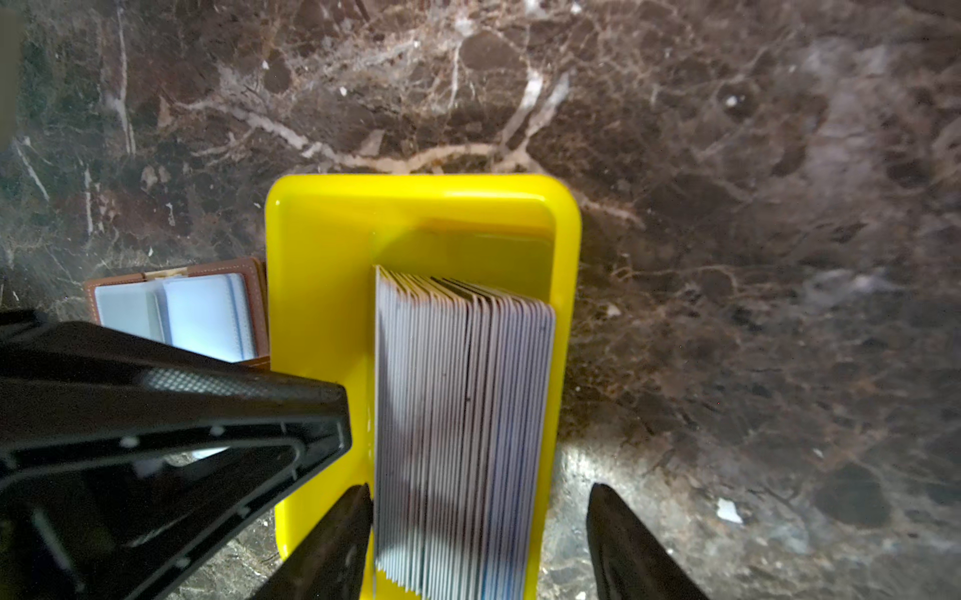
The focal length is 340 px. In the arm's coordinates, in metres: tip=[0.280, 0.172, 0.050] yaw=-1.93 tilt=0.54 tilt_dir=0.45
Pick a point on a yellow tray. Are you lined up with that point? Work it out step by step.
Yellow tray: at (328, 209)
Spot straight below the gripper: (473, 503)
Gap right in the picture ≈ -0.053 m
Gap up in the picture ≈ 0.079 m
Picture right, in the arm's axes = (cos(yaw), sin(yaw)) = (cos(-1.93), sin(-1.93)) = (-0.352, -0.936)
Picture up, in the arm's axes = (-sin(yaw), cos(yaw)) = (0.936, -0.352)
Move = gap right × picture right + gap up × picture up = -0.053 × (-0.352, -0.936) + 0.079 × (0.936, -0.352) = (0.093, 0.022) m
Goal = tip + move = (0.280, 0.172) + (0.093, 0.022) = (0.373, 0.194) m
Distance to move = √(0.093² + 0.022²) = 0.096 m
Lined up (within 0.02 m)? 0.096 ≥ 0.02, so no
